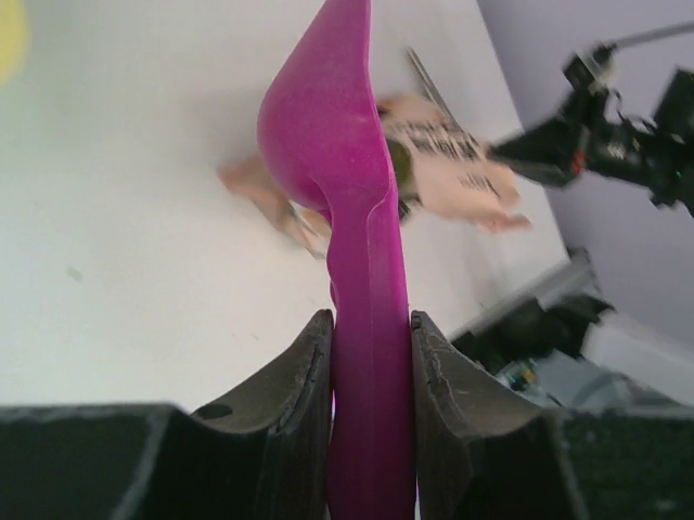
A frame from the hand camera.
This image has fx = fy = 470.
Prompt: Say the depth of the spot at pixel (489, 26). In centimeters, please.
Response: 83.0 centimeters

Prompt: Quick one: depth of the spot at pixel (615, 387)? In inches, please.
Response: 30.5 inches

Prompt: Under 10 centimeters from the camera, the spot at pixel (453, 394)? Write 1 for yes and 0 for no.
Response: 1

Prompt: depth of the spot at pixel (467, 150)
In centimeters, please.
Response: 42.7 centimeters

